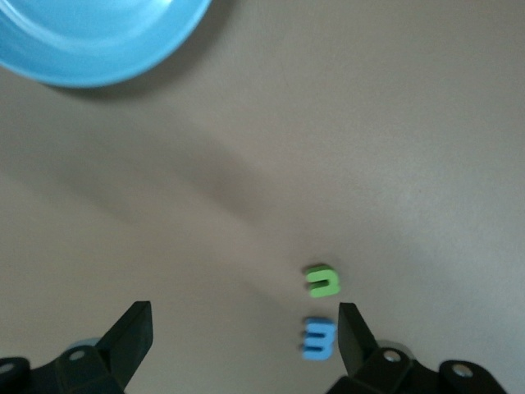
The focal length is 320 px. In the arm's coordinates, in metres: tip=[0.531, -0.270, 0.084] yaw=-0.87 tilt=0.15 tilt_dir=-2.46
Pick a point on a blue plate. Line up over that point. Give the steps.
Blue plate: pixel (61, 43)
Going straight down, the gripper lands at: (252, 251)
Offset right in the image ≈ -0.120 m
Offset up in the image ≈ 0.154 m
Image right, in the arm's axes = (cos(yaw), sin(yaw)) = (cos(-0.87), sin(-0.87)) = (0.645, -0.764)
Image up, in the arm's axes = (-sin(yaw), cos(yaw)) = (0.764, 0.645)
Move = offset right × image right + offset up × image up = -0.120 × (0.645, -0.764) + 0.154 × (0.764, 0.645) = (0.040, 0.191) m
New position = tip + move = (0.531, -0.270) + (0.040, 0.191) = (0.571, -0.079) m
Distance to move = √(0.040² + 0.191²) = 0.195 m
Already lined up (within 0.02 m)? 0.195 ≥ 0.02, so no
